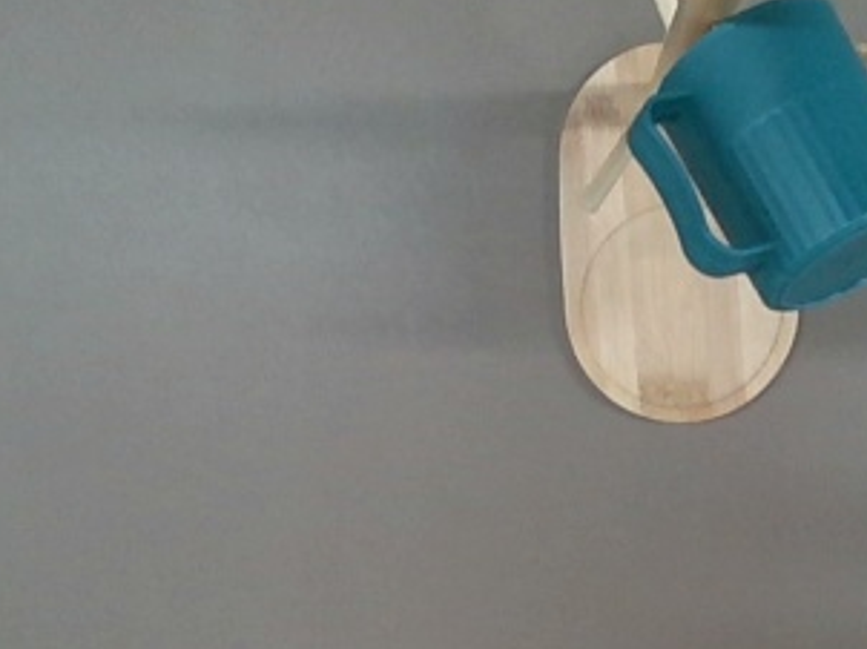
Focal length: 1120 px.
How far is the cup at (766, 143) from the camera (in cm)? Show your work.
True span ≈ 11.4 cm
Opposite edges: (708, 36), (847, 291)
Span in pixels = √((847 − 708)² + (291 − 36)²) = 290 px
Distance = focal length × true span / span in pixels = 1120 × 11.4 / 290 = 44.0 cm
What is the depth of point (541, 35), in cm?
65.1
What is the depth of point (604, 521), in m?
0.689
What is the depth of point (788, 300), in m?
0.447
